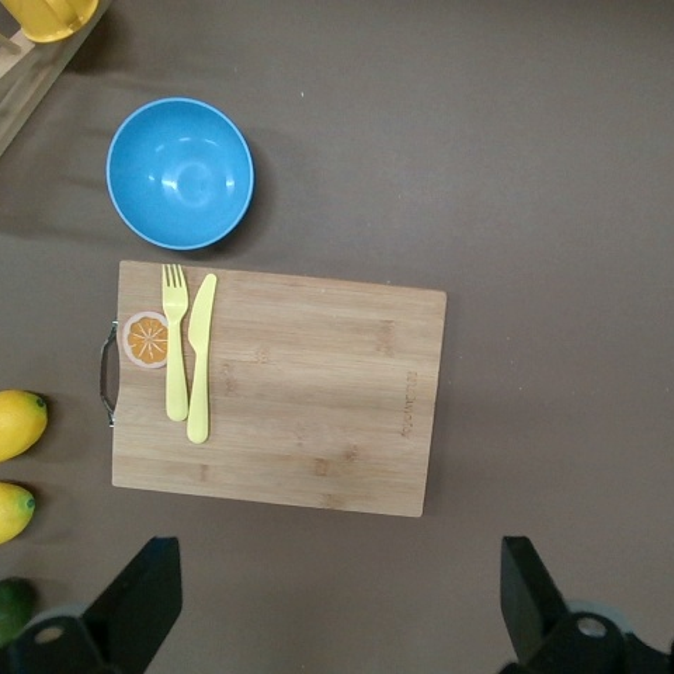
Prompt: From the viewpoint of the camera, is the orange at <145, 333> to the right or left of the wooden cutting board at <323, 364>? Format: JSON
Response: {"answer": "left"}

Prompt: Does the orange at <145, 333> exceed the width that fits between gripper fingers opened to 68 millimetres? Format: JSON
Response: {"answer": false}

